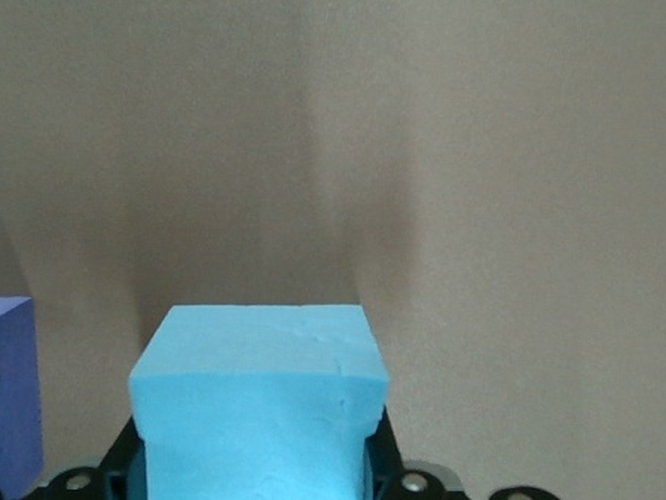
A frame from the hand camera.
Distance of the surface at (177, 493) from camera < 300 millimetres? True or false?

true

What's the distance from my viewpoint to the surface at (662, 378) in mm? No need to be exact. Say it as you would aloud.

two hundred two millimetres

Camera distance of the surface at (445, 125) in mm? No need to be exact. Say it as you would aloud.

one hundred eighty-three millimetres

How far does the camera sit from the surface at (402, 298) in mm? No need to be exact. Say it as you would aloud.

one hundred ninety millimetres

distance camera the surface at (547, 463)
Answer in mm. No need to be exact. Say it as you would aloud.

two hundred three millimetres

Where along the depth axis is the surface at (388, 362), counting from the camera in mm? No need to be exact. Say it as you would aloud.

one hundred ninety-three millimetres

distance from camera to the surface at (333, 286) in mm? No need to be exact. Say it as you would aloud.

one hundred eighty-eight millimetres

